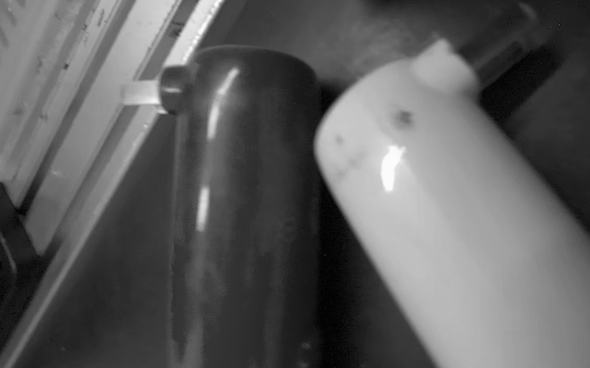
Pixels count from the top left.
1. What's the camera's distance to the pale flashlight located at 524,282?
Approximately 5.3cm.
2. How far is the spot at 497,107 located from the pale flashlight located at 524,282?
Approximately 4.5cm.
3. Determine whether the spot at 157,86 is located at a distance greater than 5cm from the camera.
Yes.
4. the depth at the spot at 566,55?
Approximately 7.1cm.
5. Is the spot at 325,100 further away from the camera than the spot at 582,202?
Yes.
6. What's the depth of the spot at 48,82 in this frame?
Approximately 19.4cm.
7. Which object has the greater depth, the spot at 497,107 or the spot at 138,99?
The spot at 138,99.
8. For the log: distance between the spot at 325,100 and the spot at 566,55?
Approximately 6.5cm.
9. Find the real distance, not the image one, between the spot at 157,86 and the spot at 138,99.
Approximately 1.2cm.
